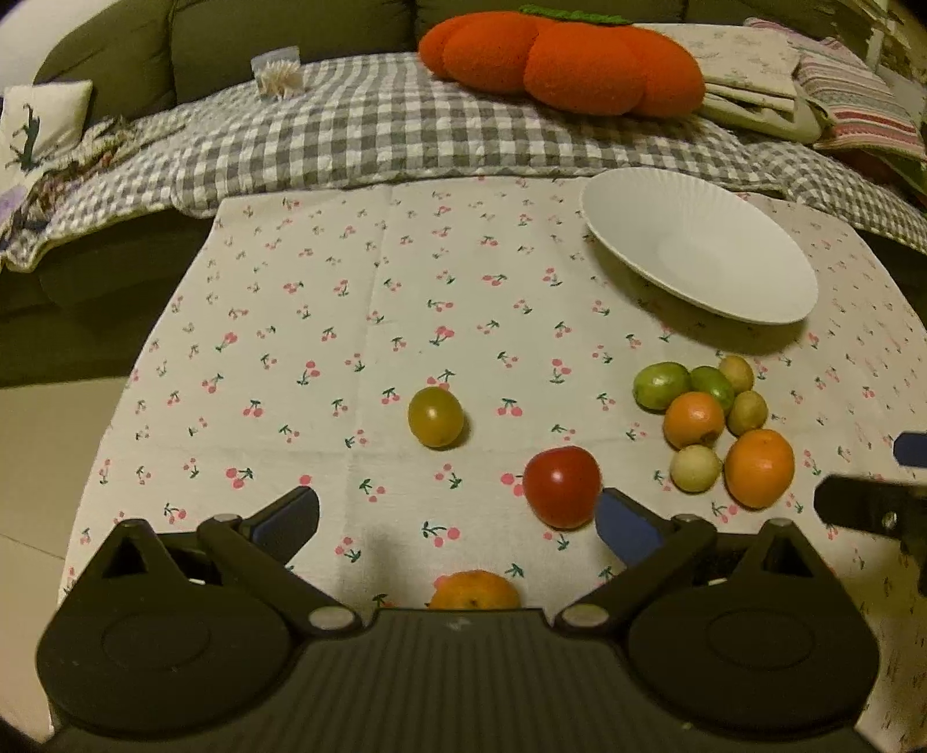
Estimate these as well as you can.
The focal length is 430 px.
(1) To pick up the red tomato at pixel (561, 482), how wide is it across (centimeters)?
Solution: approx. 3.6 cm
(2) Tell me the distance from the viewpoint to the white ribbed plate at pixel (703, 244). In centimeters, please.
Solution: approx. 33.3 cm
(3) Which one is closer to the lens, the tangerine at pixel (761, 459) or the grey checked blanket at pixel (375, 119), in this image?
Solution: the tangerine
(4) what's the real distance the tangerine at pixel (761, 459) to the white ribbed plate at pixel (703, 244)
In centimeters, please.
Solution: approx. 23.6 cm
